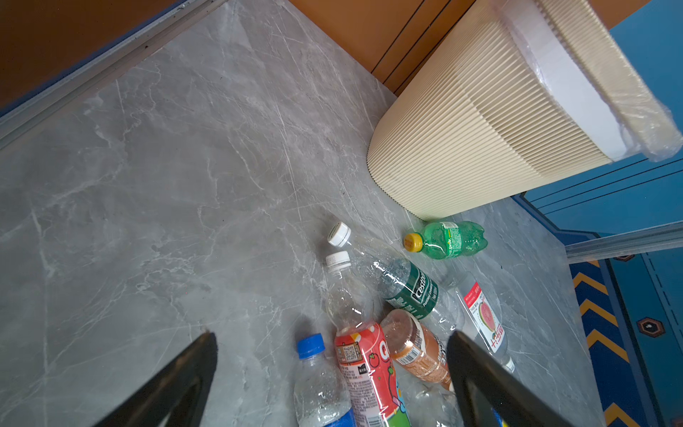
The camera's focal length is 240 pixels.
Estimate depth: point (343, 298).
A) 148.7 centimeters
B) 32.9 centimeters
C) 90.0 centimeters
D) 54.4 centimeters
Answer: B)
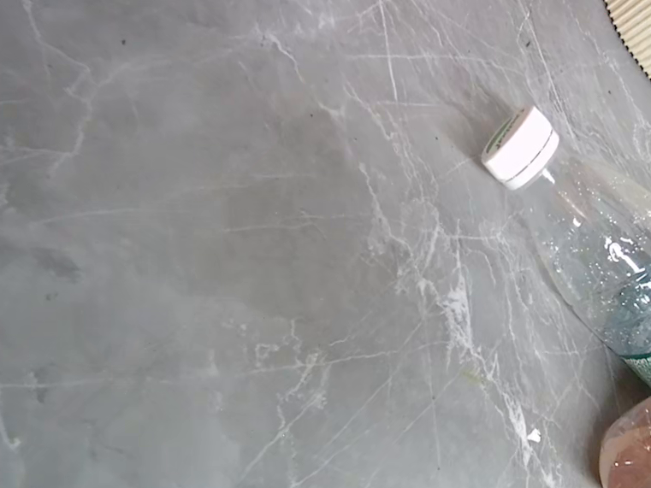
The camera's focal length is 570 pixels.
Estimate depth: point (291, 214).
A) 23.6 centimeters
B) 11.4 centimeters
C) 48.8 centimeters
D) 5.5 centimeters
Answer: A)
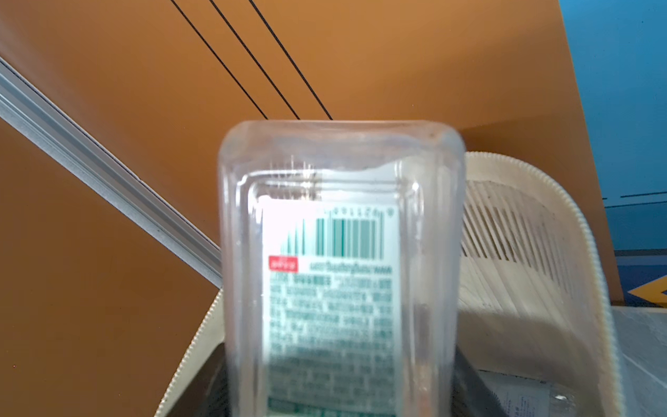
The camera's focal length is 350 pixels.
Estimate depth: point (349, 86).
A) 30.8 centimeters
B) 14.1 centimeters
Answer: A)
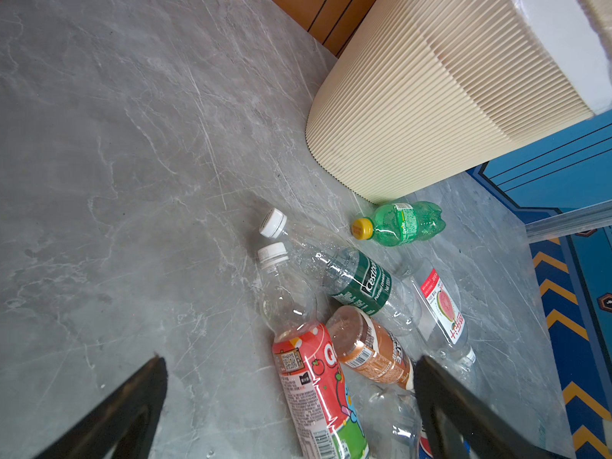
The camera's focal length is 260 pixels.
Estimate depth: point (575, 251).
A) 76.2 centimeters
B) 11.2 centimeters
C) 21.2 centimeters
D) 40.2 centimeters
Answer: A)
